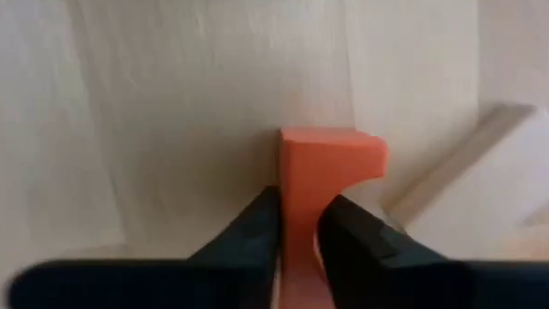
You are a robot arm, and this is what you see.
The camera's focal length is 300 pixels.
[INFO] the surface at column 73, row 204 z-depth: 11.0 centimeters
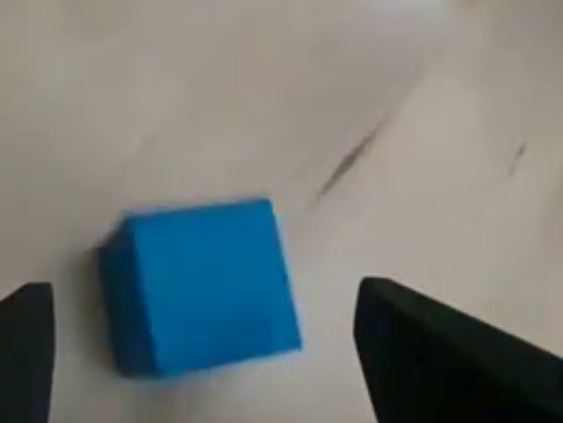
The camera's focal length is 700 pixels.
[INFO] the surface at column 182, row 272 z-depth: 12.8 centimeters
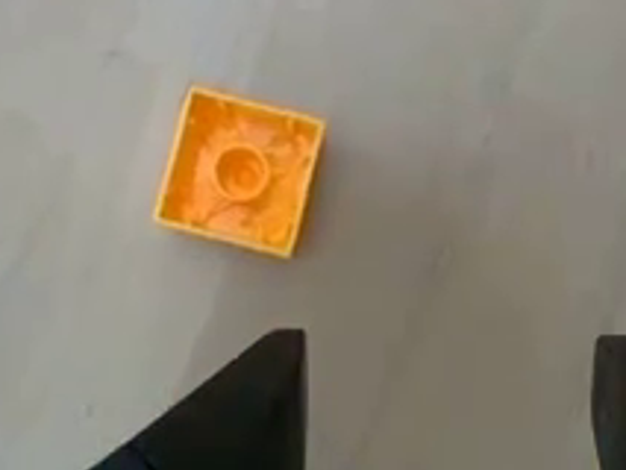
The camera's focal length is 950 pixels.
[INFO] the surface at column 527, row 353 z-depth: 23.7 centimeters
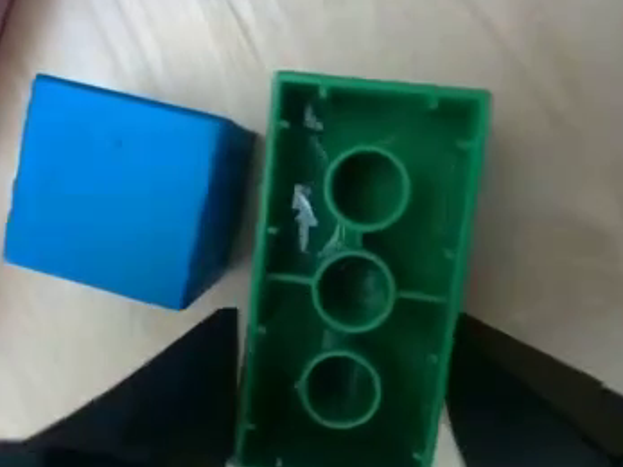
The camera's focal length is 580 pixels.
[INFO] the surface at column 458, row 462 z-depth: 11.5 centimeters
